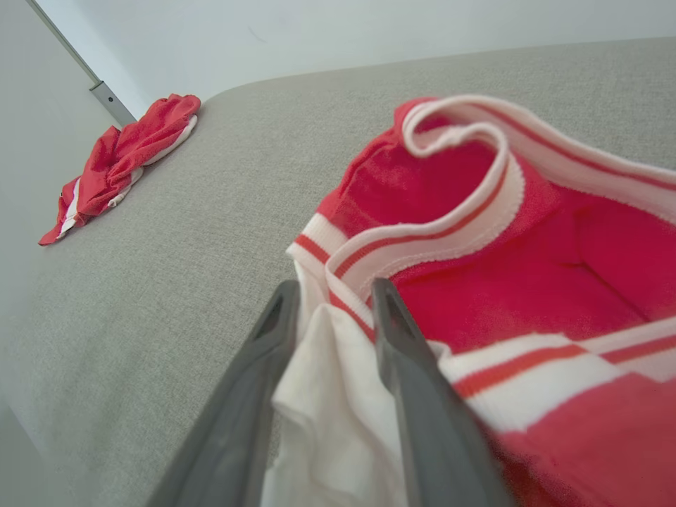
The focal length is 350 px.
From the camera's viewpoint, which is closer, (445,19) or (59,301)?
(59,301)

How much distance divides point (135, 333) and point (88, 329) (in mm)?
67

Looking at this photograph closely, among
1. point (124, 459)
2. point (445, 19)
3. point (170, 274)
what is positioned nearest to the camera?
point (124, 459)

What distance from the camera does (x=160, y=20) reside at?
29.97 inches

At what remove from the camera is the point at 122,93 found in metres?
1.00

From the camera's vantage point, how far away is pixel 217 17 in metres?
0.68

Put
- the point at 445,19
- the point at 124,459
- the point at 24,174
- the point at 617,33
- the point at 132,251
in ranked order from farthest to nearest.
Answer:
1. the point at 24,174
2. the point at 445,19
3. the point at 617,33
4. the point at 132,251
5. the point at 124,459

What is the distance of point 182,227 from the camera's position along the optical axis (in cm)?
29.3

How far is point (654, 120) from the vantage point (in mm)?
178

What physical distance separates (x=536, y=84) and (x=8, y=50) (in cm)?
113.3

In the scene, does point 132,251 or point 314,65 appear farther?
point 314,65

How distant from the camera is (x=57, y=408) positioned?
0.810 ft

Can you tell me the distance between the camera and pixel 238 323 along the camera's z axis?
8.01 inches

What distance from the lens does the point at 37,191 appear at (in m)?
0.90

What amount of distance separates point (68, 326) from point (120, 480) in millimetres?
166

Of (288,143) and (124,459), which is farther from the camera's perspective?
(288,143)

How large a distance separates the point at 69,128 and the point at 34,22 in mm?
244

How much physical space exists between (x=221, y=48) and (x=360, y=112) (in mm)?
585

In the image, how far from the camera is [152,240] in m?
0.31

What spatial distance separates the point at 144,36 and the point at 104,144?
0.55 m

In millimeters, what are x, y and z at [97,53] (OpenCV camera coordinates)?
(-639, -530, 935)

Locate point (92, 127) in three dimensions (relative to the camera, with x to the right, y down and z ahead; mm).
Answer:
(-678, -347, 969)

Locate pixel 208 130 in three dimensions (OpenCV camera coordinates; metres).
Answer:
(-0.157, -0.148, 0.427)
